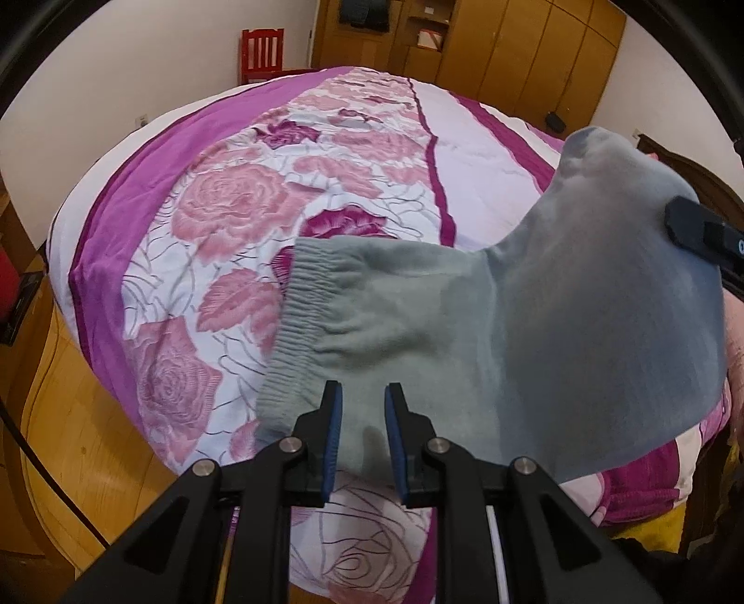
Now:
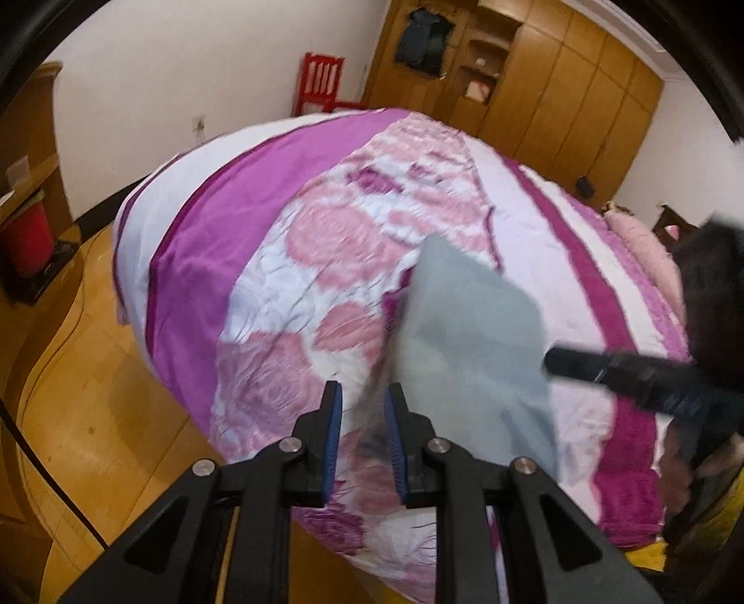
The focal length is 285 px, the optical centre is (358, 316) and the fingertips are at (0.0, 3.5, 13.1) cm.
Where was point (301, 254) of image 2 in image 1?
[184, 229]
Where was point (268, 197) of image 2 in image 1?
[160, 179]
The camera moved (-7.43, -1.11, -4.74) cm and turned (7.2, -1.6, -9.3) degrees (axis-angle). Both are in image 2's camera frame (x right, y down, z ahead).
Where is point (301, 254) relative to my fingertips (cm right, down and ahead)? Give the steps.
Match in image 1: (184, 229)
Lens distortion: too large to triangulate
Depth ~ 26.1 cm
Right of the camera ~ -5.4 cm
Down from the camera ~ -5.9 cm
Offset = (right, down, depth) - fingertips = (-5.4, -5.9, 26.1) - (0.0, 3.5, 13.1) = (-5.4, -9.4, 13.0) cm
Between the fingers? no
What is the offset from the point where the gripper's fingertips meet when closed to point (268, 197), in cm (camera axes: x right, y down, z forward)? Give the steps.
Match in image 1: (160, 179)
Lens distortion: too large to triangulate
Depth ~ 28.7 cm
Right of the camera ~ -10.0 cm
Down from the camera ~ -13.3 cm
Offset = (right, down, depth) - fingertips = (-10.0, -13.3, 28.7) - (0.0, 3.5, 13.1) = (-10.0, -16.8, 15.6) cm
Between the fingers? no
